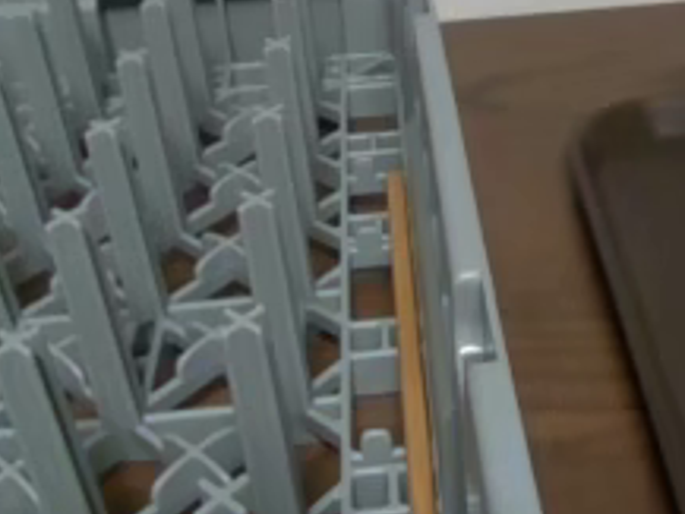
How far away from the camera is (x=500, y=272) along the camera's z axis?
0.401m

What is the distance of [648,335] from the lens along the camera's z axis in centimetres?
35.4

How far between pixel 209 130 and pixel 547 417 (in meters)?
0.226

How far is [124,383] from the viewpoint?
0.324 m

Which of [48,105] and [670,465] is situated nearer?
[670,465]

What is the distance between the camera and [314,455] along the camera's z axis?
33.6 centimetres

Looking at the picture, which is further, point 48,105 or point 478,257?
point 48,105

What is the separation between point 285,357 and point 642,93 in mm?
281

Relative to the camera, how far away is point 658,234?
40.8 centimetres

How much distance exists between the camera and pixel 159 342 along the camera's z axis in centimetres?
38.1

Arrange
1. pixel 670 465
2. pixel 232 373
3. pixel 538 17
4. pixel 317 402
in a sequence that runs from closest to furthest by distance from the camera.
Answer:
pixel 232 373 → pixel 670 465 → pixel 317 402 → pixel 538 17

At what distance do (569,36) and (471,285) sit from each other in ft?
1.314

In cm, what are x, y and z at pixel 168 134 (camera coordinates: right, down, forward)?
(-7.3, -5.3, 44.9)

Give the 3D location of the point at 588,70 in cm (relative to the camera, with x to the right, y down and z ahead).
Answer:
(13.4, -10.1, 53.8)

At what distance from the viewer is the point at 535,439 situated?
32.9cm

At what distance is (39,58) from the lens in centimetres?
45.0

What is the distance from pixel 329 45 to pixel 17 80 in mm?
145

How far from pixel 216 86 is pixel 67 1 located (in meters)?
0.077

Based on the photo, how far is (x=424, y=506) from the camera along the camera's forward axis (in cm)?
29.9

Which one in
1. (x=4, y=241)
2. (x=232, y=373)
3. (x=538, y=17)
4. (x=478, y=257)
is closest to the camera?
(x=478, y=257)

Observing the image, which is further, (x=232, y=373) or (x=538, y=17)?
(x=538, y=17)

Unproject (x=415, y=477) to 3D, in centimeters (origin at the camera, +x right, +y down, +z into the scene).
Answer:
(2.2, 6.5, 30.9)

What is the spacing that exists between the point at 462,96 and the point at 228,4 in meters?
0.128
